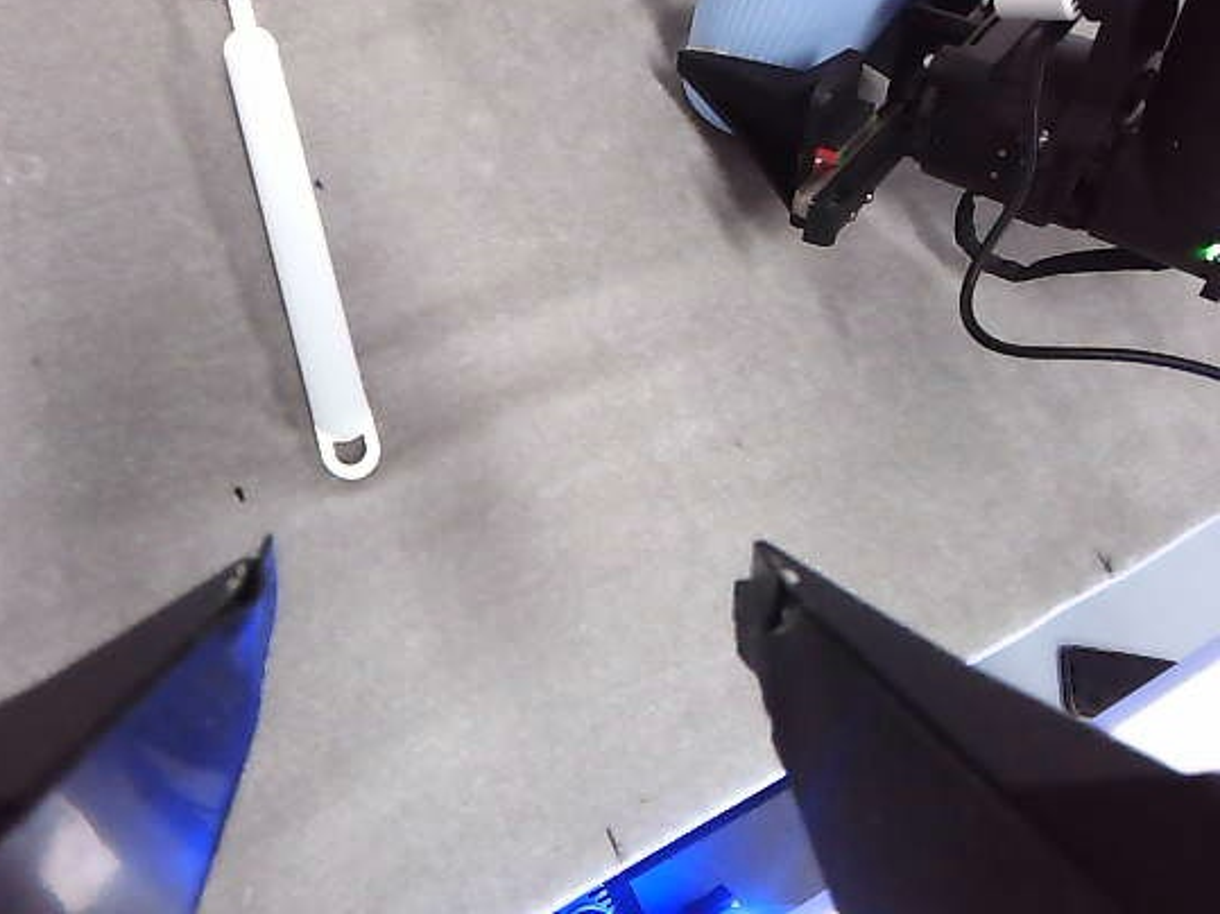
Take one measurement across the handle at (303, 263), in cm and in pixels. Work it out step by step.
Physical size ≈ 17.0 cm
Edges: (244, 26), (357, 479)
Apparent size = √((357 − 244)² + (479 − 26)²) = 467 px
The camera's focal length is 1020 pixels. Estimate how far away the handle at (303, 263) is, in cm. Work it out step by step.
Depth = focal length × physical size ÷ apparent size = 1020 × 17.0 ÷ 467 = 37.1 cm
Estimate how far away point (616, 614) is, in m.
0.343
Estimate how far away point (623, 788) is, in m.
0.322
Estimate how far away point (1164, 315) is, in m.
0.446
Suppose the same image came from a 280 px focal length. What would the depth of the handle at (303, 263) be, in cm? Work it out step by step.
Depth = focal length × physical size ÷ apparent size = 280 × 17.0 ÷ 467 = 10.2 cm
